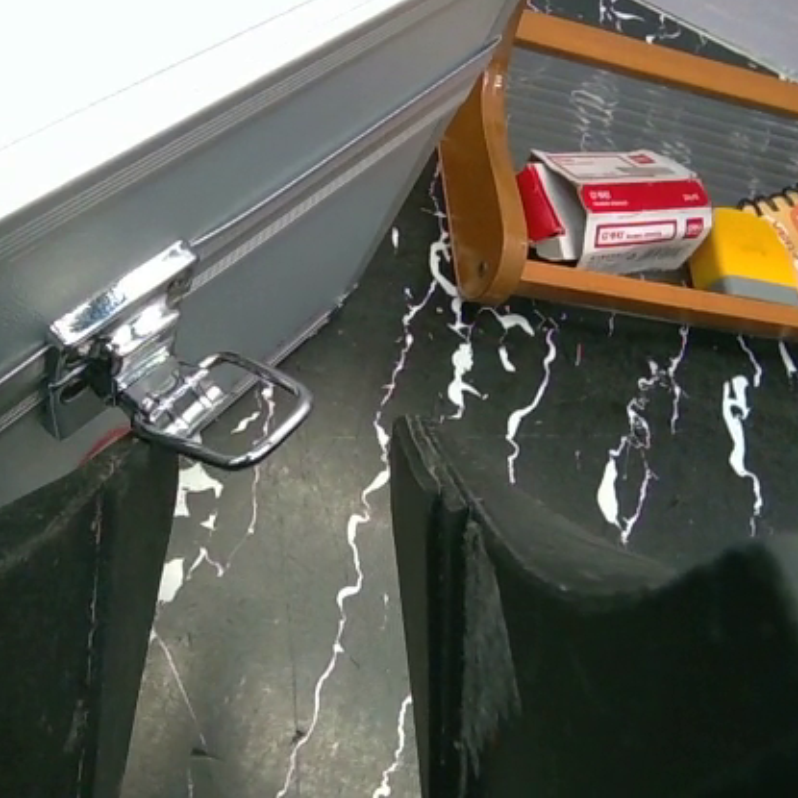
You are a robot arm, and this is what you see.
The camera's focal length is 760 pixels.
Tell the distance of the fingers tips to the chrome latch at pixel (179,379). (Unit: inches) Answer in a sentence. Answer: The distance from the fingertips to the chrome latch at pixel (179,379) is 1.0 in.
